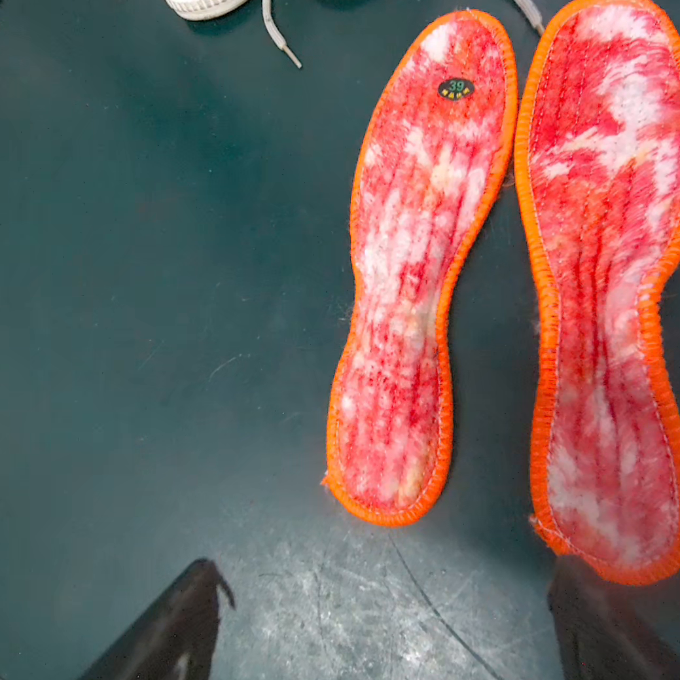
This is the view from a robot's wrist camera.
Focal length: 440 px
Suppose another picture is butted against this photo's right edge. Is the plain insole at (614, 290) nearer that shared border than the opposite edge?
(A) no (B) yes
(B) yes
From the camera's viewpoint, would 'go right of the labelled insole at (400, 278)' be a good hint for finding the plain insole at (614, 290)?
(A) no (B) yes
(B) yes
